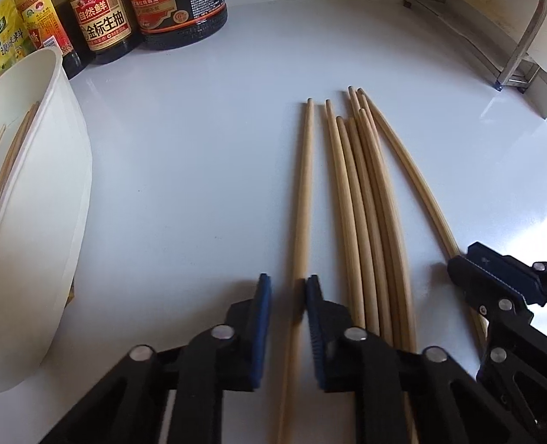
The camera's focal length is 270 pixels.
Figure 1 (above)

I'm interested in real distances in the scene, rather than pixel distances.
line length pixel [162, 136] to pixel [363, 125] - 140 mm
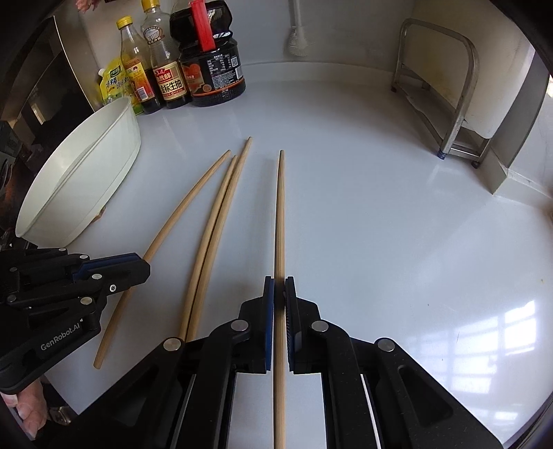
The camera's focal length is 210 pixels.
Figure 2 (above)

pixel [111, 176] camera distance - 193 mm
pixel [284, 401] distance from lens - 101 mm
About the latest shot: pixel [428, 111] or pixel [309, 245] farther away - pixel [428, 111]
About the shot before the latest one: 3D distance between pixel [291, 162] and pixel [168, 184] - 77 mm
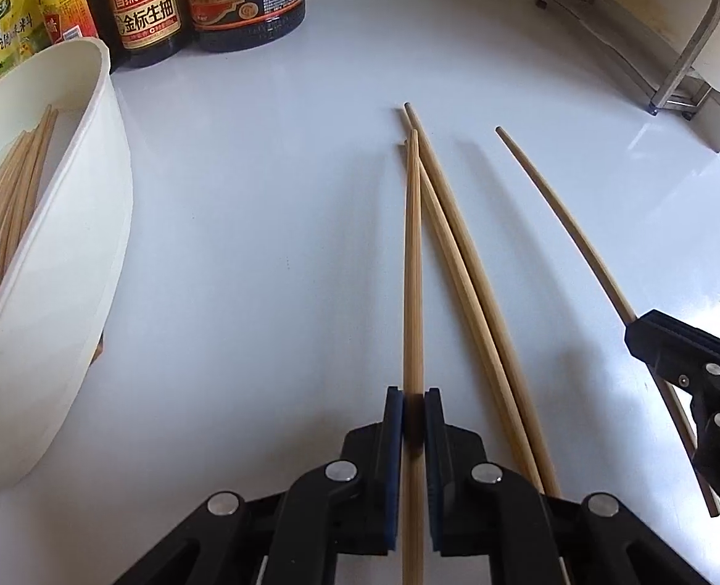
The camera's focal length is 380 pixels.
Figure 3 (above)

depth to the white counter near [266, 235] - 177 mm
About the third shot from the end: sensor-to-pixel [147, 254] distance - 138 mm
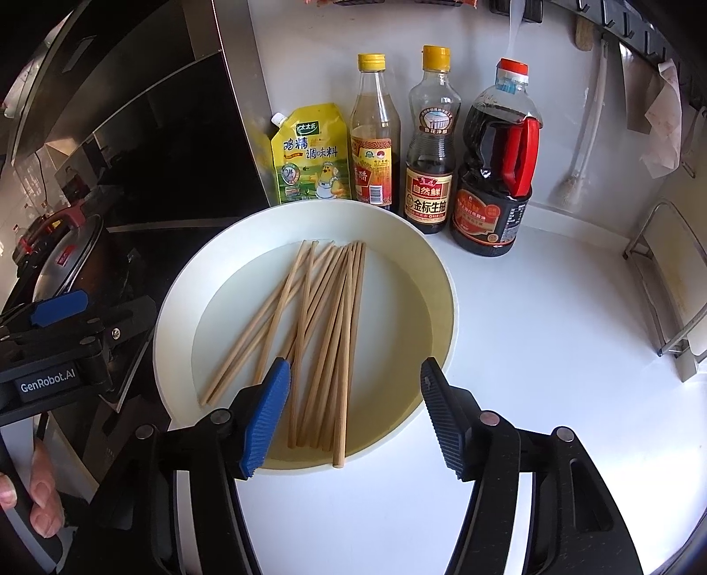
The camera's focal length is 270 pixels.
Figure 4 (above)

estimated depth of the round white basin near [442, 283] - 233 mm
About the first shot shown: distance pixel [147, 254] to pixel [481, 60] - 392 mm
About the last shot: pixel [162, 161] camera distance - 344 mm
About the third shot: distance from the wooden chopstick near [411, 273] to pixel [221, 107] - 177 mm
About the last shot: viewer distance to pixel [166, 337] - 228 mm
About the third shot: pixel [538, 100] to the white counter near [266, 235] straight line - 214 mm
